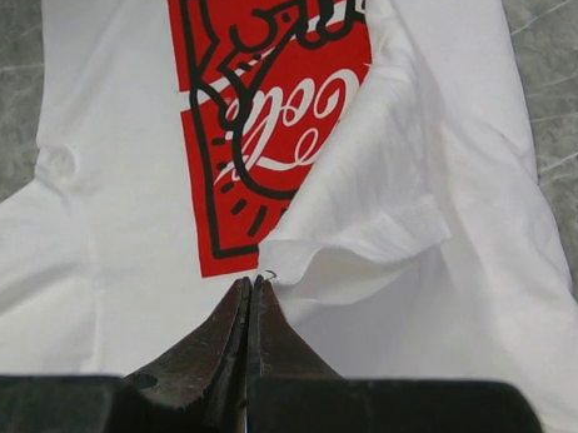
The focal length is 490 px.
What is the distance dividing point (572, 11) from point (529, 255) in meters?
0.181

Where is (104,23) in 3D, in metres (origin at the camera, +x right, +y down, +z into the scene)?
(-0.161, -0.168, 0.425)

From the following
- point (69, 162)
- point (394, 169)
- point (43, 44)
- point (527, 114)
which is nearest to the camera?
point (394, 169)

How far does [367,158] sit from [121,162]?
0.724 ft

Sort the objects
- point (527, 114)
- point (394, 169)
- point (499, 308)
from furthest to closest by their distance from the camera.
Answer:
1. point (527, 114)
2. point (499, 308)
3. point (394, 169)

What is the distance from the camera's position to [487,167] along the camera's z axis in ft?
1.118

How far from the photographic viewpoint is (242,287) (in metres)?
0.135

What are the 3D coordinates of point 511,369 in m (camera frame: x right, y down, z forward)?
(0.139, 0.096, 0.309)

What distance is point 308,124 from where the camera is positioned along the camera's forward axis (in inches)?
14.59

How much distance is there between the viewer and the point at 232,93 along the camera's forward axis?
15.20 inches

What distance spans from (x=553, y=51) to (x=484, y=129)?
0.075 m

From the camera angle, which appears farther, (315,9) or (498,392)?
(315,9)

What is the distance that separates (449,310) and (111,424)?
12.51 inches

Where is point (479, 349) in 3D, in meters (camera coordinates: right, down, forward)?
(0.121, 0.085, 0.315)

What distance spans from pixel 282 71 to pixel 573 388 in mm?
292

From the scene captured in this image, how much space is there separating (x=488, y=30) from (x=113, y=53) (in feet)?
0.979

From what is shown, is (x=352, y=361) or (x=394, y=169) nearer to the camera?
(x=394, y=169)

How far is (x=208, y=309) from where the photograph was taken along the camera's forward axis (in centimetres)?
34.8

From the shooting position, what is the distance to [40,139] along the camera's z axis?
39.9cm

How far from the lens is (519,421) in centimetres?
3.3

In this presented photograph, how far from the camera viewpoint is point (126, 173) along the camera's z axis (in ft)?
1.263

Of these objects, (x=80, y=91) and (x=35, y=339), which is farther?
(x=80, y=91)

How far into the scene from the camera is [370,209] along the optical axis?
244 millimetres
